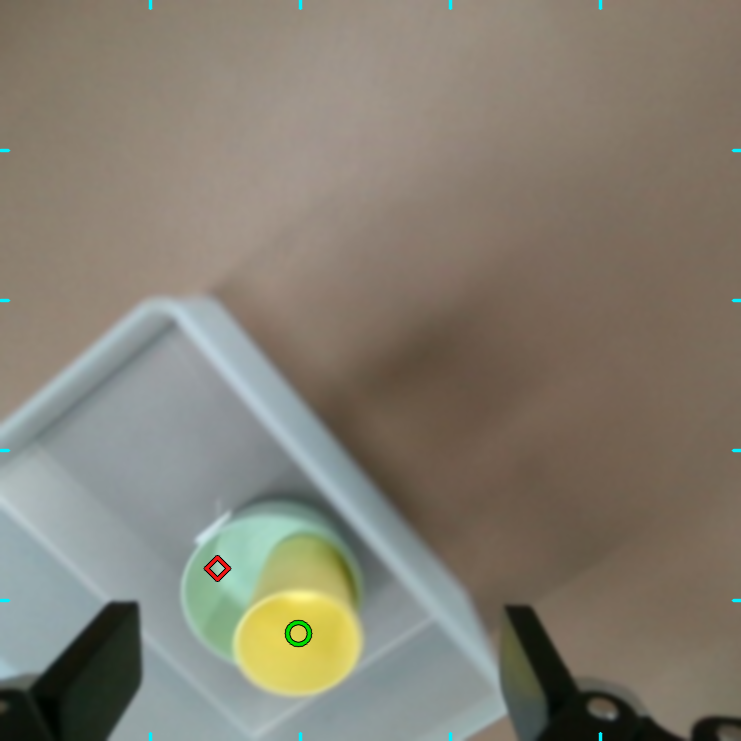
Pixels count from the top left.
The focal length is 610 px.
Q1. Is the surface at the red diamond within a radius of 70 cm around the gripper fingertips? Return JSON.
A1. {"answer": true}

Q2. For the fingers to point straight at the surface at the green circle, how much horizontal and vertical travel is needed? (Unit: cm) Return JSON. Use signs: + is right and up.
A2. {"right_cm": -2.7, "up_cm": -9.6}

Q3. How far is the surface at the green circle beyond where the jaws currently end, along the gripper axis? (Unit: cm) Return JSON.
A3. {"answer_cm": 17.6}

